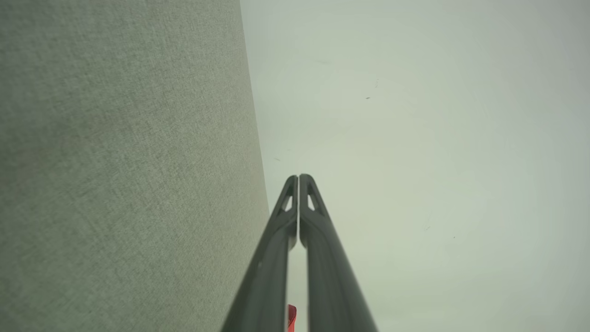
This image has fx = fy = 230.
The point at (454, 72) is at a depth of 15.2 inches.
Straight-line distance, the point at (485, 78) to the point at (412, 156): 7.0 inches.
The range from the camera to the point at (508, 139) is 16.2 inches.
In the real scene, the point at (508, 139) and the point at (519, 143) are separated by 1.1 inches, point to point.
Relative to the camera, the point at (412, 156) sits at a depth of 17.7 inches.
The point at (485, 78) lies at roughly 15.0 inches from the camera.
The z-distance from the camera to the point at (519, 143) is 16.3 inches.
